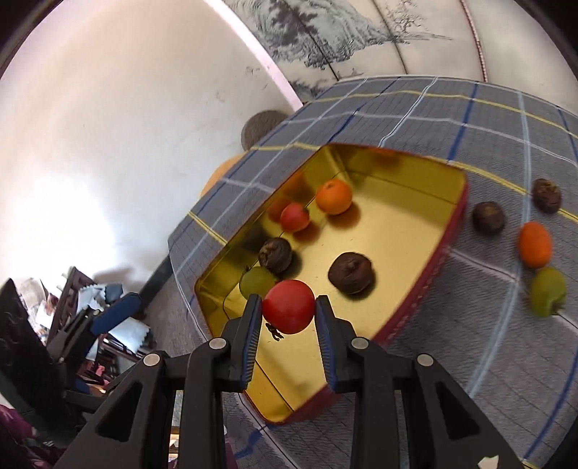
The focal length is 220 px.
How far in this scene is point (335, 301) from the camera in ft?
0.62

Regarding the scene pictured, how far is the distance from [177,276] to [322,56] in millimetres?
1423

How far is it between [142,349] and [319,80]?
2142mm

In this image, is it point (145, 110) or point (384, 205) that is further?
point (145, 110)

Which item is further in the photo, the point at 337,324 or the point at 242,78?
the point at 242,78

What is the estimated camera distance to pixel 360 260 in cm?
17.4

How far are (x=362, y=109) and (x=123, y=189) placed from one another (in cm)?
161.6

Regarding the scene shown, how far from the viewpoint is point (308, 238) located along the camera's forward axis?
0.809 feet

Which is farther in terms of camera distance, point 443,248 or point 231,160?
point 231,160

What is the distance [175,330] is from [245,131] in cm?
150.6

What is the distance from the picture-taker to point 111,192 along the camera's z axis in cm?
120.8

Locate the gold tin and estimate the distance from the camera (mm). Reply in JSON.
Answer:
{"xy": [448, 231], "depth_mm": 118}

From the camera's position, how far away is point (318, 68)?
1.10m

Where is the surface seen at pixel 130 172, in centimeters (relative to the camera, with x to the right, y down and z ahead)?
(-111.8, -52.1, 123.0)

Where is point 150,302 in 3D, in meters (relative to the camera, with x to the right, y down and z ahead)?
(-1.236, 0.511, 1.682)

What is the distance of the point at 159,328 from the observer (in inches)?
55.30

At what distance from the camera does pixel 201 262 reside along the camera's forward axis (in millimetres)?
339

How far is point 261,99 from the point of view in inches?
58.17
